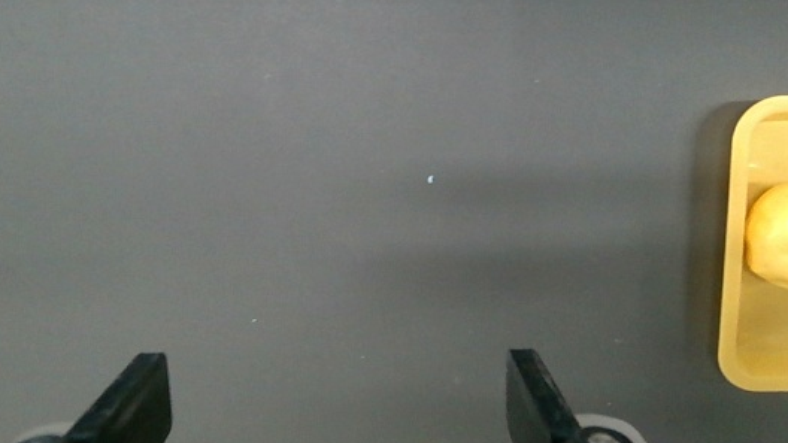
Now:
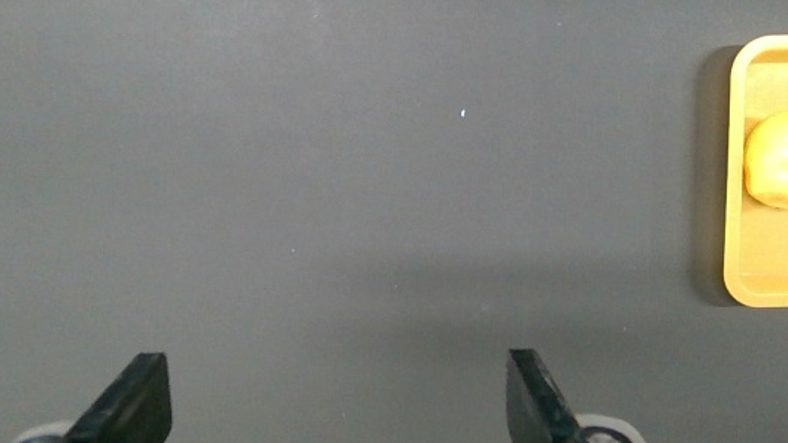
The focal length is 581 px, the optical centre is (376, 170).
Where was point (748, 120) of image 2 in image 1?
[751, 185]
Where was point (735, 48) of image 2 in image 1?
[739, 106]
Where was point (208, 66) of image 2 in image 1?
[154, 130]
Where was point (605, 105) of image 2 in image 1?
[588, 169]
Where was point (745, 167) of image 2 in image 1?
[746, 241]
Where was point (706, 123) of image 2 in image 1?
[704, 188]
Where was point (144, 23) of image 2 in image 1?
[85, 84]
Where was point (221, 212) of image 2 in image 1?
[176, 281]
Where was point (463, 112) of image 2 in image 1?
[431, 178]
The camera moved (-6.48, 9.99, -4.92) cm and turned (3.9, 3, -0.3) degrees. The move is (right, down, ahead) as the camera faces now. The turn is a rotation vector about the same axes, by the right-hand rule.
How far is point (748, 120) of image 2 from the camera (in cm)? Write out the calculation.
Same point in image 1: (751, 185)
Lens distortion: small
Without the rotation = (751, 185) rotated by (-3.9, -3, 0.3) degrees = (711, 225)
Parallax in y = 225 - 120 = 105 px
Pixels from centre = 225 - 170 = 55 px
Depth = (focal length * move down - pixels from centre * move ahead) / parallax = (581 * 9.99 - 55 * (-4.92)) / 105 = (5804.19 - (-270.6)) / 105 = 6074.79 / 105 = 57.9 cm
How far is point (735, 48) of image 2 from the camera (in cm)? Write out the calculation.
Same point in image 1: (739, 106)
Lens distortion: small
Without the rotation = (739, 106) rotated by (-3.9, -3, 0.3) degrees = (697, 149)
Parallax in y = 149 - 48 = 101 px
Pixels from centre = 149 - 170 = -21 px
Depth = (focal length * move down - pixels from centre * move ahead) / parallax = (581 * 9.99 - (-21) * (-4.92)) / 101 = (5804.19 - 103.32) / 101 = 5700.87 / 101 = 56.4 cm
